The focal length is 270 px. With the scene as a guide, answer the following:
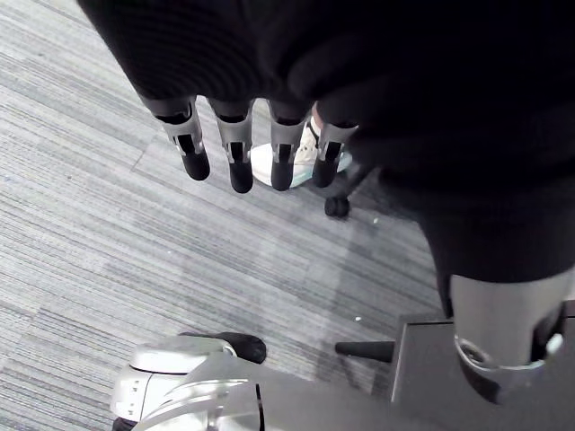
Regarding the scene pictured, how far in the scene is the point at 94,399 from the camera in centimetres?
49.4

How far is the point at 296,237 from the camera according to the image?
710mm

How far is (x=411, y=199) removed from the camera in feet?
0.158

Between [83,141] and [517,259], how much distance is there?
798mm

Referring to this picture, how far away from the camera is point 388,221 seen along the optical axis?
81.9 cm

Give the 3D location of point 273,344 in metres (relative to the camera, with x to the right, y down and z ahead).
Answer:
(-0.046, 0.272, 0.617)

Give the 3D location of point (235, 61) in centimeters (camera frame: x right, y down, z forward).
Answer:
(-1.3, -3.7, 6.1)

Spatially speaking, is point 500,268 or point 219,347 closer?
point 500,268

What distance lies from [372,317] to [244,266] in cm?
36.1

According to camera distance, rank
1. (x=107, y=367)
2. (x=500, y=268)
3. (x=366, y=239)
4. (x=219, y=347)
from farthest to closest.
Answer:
(x=366, y=239)
(x=107, y=367)
(x=219, y=347)
(x=500, y=268)

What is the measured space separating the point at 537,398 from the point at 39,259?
2.537 feet

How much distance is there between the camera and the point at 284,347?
623 mm

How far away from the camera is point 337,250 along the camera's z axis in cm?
73.7

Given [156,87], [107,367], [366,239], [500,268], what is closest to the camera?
[500,268]

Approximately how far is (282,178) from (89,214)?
1.969 ft

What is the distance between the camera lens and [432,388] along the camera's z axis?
0.322m

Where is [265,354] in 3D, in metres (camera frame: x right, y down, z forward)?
(-0.062, 0.284, 0.596)

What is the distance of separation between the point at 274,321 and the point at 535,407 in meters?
0.486

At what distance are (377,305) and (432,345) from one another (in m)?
0.384

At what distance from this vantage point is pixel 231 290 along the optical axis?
622 mm

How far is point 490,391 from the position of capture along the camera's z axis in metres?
0.075

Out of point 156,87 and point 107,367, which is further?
point 107,367

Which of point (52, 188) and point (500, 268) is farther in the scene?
point (52, 188)
